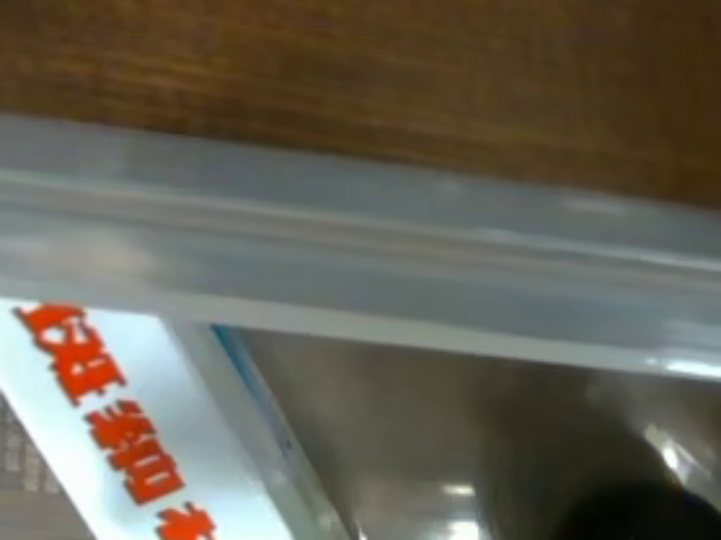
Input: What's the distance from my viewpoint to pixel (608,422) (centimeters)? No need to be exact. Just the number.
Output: 17
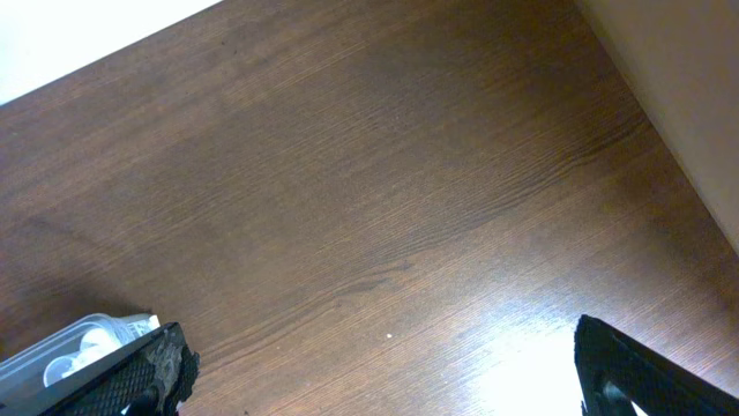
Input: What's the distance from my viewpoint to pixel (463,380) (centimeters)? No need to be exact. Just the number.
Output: 44
